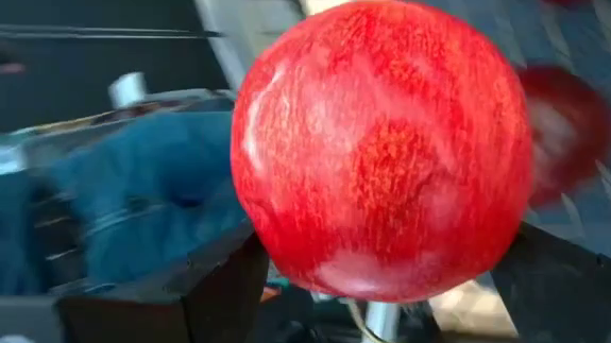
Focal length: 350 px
Operator: I'm curious how wide the fruit at <384, 163> is. In cm, please.
Robot: 6.8cm
